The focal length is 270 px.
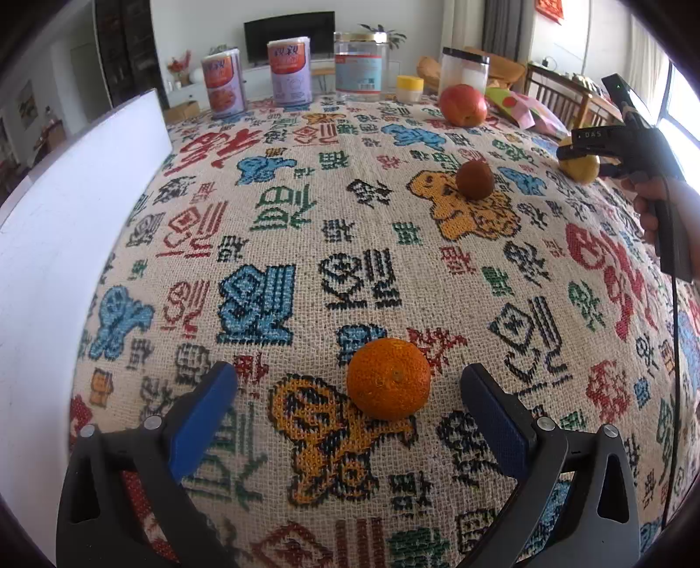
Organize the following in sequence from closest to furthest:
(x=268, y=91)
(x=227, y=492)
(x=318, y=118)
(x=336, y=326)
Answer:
(x=227, y=492) < (x=336, y=326) < (x=318, y=118) < (x=268, y=91)

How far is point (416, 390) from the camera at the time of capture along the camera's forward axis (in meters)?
0.089

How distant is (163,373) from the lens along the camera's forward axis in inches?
4.33

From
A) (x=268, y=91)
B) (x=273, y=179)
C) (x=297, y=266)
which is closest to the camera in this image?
(x=297, y=266)

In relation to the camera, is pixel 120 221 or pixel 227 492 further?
pixel 120 221

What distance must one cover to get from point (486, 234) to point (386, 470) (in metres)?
0.158

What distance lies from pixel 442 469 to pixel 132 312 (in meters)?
0.189

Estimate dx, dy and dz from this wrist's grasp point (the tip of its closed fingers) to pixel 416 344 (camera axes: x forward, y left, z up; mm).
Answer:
(-10, -33, 9)

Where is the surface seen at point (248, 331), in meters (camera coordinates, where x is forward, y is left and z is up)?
(0.126, 0.048, -0.021)

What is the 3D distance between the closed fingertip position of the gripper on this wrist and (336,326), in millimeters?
18

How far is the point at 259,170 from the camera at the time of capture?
221mm

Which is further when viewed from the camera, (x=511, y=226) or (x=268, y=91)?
(x=268, y=91)

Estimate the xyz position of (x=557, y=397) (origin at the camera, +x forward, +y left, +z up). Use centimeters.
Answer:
(9.8, -10.7, -5.5)

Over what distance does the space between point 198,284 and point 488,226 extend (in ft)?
0.645

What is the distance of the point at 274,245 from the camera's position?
0.528 feet

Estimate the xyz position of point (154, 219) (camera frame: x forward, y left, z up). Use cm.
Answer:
(18.6, 16.6, 6.0)

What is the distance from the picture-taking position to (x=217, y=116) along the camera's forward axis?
1.139 feet

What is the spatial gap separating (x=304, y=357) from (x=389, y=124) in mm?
303

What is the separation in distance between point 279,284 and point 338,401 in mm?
70

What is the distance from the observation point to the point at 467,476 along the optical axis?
0.083 m

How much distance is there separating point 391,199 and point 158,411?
19.8cm

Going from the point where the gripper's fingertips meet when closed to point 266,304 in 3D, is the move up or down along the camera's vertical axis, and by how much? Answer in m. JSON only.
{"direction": "up", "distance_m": 0.027}

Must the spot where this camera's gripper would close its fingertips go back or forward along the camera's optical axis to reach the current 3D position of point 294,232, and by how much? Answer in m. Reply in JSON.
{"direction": "forward", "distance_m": 0.037}

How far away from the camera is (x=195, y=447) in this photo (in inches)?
2.52

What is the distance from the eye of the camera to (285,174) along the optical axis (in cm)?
21.2

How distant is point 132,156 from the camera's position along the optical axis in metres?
0.188

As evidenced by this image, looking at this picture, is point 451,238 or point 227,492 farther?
point 451,238
